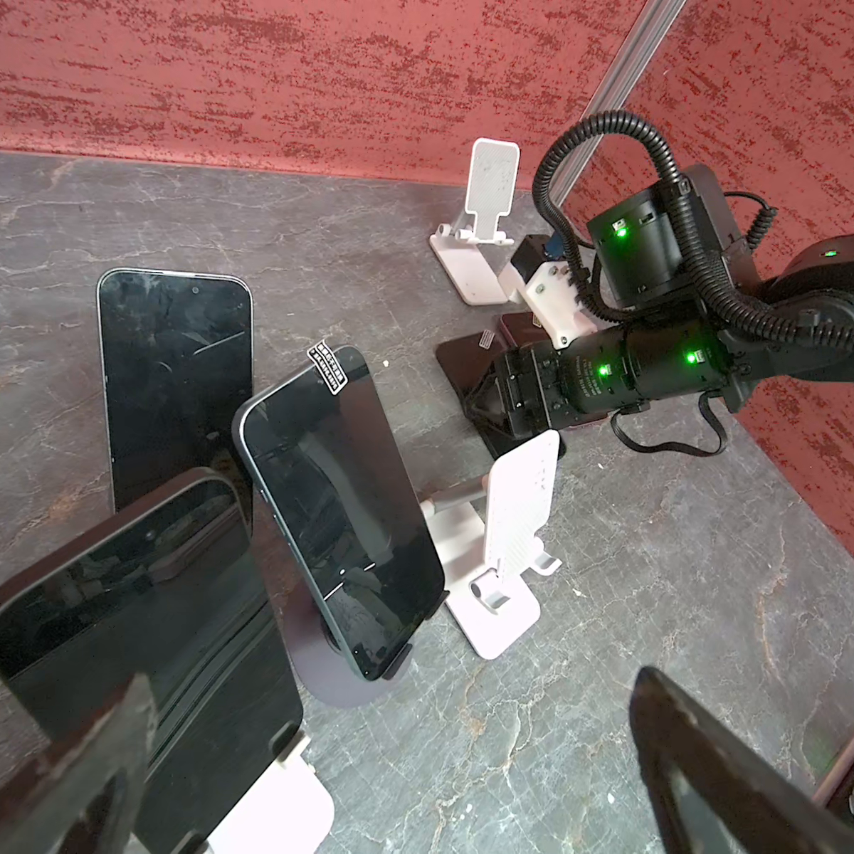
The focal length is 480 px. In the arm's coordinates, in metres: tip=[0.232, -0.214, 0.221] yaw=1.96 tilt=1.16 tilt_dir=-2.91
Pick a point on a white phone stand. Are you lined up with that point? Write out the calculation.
White phone stand: at (277, 806)
Spot straight below the gripper: (267, 778)
Gap right in the picture ≈ 0.013 m
Gap up in the picture ≈ -0.008 m
Picture right, in the arm's axes = (cos(yaw), sin(yaw)) = (cos(1.96), sin(1.96)) = (-0.379, 0.925)
Picture up, in the arm's axes = (-sin(yaw), cos(yaw)) = (-0.925, -0.379)
Move = gap right × picture right + gap up × picture up = 0.013 × (-0.379, 0.925) + (-0.008) × (-0.925, -0.379) = (0.002, 0.015) m
New position = tip + move = (0.232, -0.214) + (0.002, 0.015) = (0.234, -0.199) m
Distance to move = √(0.002² + 0.015²) = 0.015 m
Lined up (within 0.02 m)? 0.015 < 0.02, so yes
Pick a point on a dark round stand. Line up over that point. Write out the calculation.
Dark round stand: at (336, 680)
Spot straight below the gripper: (267, 778)
Gap right in the picture ≈ 0.041 m
Gap up in the picture ≈ 0.049 m
Picture right, in the arm's axes = (cos(yaw), sin(yaw)) = (cos(1.96), sin(1.96)) = (-0.379, 0.925)
Picture up, in the arm's axes = (-sin(yaw), cos(yaw)) = (-0.925, -0.379)
Move = gap right × picture right + gap up × picture up = 0.041 × (-0.379, 0.925) + 0.049 × (-0.925, -0.379) = (-0.061, 0.019) m
New position = tip + move = (0.232, -0.214) + (-0.061, 0.019) = (0.171, -0.195) m
Distance to move = √((-0.061)² + 0.019²) = 0.064 m
Lined up before moving (within 0.02 m)? 0.064 ≥ 0.02, so no
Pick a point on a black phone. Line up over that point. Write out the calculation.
Black phone: at (144, 628)
Spot straight below the gripper: (267, 778)
Gap right in the picture ≈ -0.055 m
Gap up in the picture ≈ 0.028 m
Picture right, in the arm's axes = (cos(yaw), sin(yaw)) = (cos(1.96), sin(1.96)) = (-0.379, 0.925)
Picture up, in the arm's axes = (-sin(yaw), cos(yaw)) = (-0.925, -0.379)
Move = gap right × picture right + gap up × picture up = -0.055 × (-0.379, 0.925) + 0.028 × (-0.925, -0.379) = (-0.005, -0.061) m
New position = tip + move = (0.232, -0.214) + (-0.005, -0.061) = (0.227, -0.275) m
Distance to move = √((-0.005)² + (-0.061)²) = 0.061 m
Lined up before moving (within 0.02 m)? 0.061 ≥ 0.02, so no
